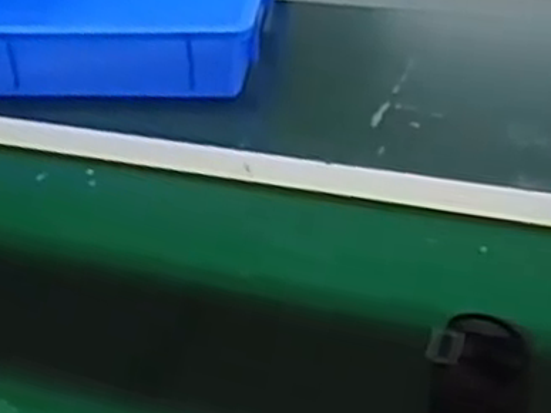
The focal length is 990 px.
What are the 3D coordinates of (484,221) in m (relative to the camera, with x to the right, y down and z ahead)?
(0.159, 0.012, 0.771)

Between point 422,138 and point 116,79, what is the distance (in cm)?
28.6

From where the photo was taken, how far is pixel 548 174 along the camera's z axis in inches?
31.74

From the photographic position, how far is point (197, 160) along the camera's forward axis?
33.12 inches

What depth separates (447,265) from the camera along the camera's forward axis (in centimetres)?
72.6

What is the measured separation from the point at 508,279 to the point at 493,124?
0.182 m

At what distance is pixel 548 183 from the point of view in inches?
31.55

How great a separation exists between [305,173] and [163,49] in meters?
0.185

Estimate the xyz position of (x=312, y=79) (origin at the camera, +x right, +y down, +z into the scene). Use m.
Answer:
(0.049, -0.173, 1.362)

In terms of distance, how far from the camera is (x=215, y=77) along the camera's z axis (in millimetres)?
908

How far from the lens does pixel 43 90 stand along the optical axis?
3.048ft

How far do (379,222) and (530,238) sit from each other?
11.3cm

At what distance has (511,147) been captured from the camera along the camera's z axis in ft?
2.717

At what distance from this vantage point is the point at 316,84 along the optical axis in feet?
4.422

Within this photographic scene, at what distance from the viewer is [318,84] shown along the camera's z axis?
1342mm

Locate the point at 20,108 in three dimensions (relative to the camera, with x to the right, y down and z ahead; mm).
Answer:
(-266, -101, 1022)
